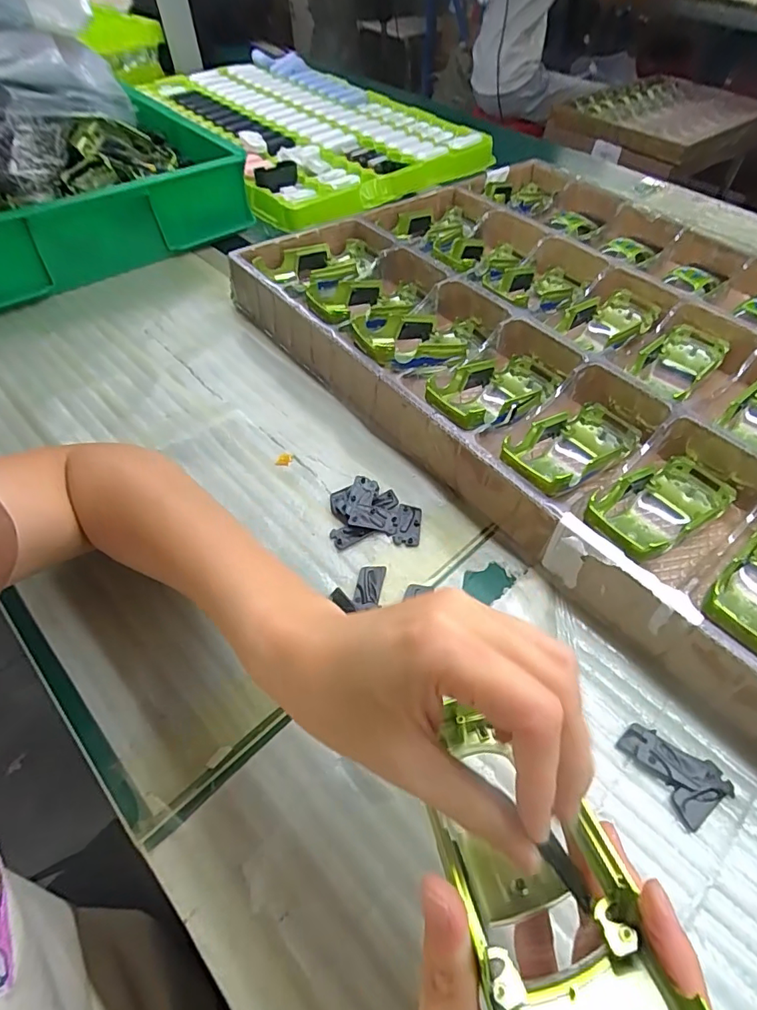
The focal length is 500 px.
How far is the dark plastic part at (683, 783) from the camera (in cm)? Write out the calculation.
Edges: (632, 723), (710, 814)
True size ≈ 6.3 cm
Size in pixels = √((710 - 632)² + (814 - 723)²) = 120 px
Depth = focal length · true size / size in pixels = 500 · 6.3 / 120 = 26.2 cm
